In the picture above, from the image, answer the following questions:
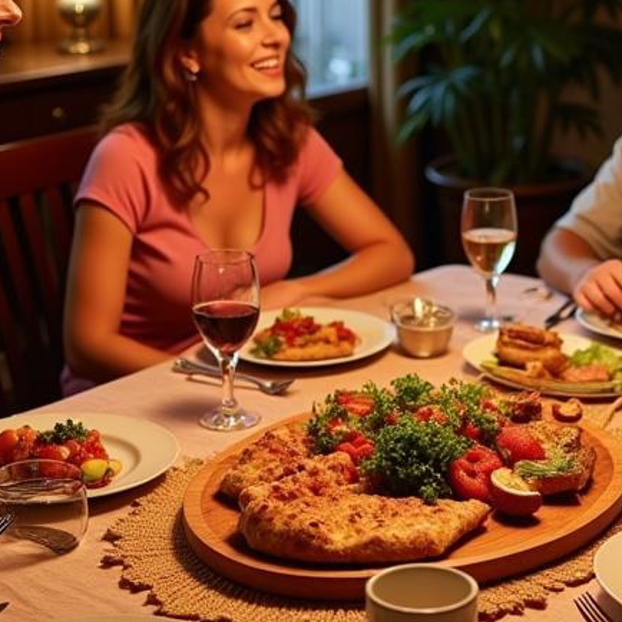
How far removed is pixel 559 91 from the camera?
16.2 ft

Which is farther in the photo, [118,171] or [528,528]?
[118,171]

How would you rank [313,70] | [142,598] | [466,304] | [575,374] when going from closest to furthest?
[142,598] → [575,374] → [466,304] → [313,70]

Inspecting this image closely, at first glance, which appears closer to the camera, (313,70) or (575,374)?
(575,374)

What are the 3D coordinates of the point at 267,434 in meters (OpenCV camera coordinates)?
(-0.05, 0.13, 1.88)

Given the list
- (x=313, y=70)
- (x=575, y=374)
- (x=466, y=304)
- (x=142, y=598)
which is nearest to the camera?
(x=142, y=598)

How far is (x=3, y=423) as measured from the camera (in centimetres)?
199

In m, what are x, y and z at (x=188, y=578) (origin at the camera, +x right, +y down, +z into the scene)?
(-0.11, 0.25, 1.64)

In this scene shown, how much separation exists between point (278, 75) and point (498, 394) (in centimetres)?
91

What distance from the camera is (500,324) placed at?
245 cm

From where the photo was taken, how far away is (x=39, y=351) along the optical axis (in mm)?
2824

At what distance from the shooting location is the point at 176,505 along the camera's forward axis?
181 centimetres

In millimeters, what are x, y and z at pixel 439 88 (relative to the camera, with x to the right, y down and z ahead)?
(375, -652, 4986)

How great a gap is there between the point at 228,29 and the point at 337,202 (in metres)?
0.36

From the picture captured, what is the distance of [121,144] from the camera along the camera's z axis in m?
2.72

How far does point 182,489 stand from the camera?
1849 millimetres

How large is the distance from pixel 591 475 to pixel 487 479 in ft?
0.46

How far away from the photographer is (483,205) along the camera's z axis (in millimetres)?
2300

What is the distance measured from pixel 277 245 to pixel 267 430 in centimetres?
98

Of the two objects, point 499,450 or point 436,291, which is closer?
point 499,450

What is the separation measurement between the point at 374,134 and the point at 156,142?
2.88 meters

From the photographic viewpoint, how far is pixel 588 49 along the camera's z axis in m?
4.95

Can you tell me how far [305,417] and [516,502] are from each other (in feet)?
1.31
